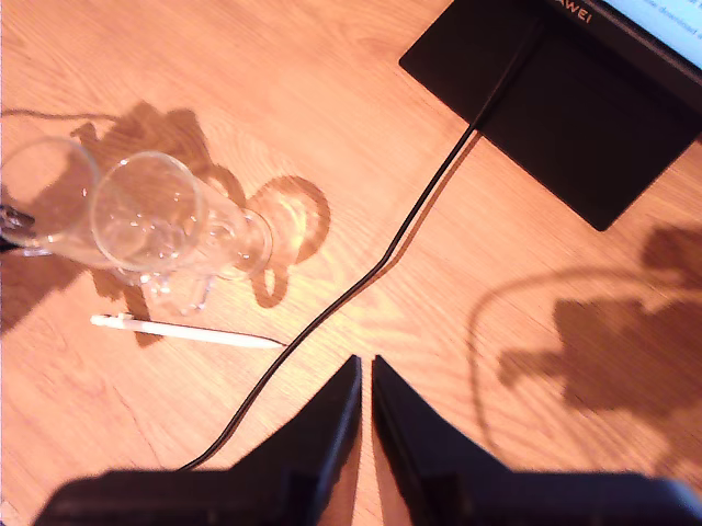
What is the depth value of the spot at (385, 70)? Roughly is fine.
Approximately 368 mm.
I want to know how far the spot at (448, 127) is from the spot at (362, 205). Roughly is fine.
Approximately 82 mm.
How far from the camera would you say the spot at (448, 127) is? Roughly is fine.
Approximately 354 mm.
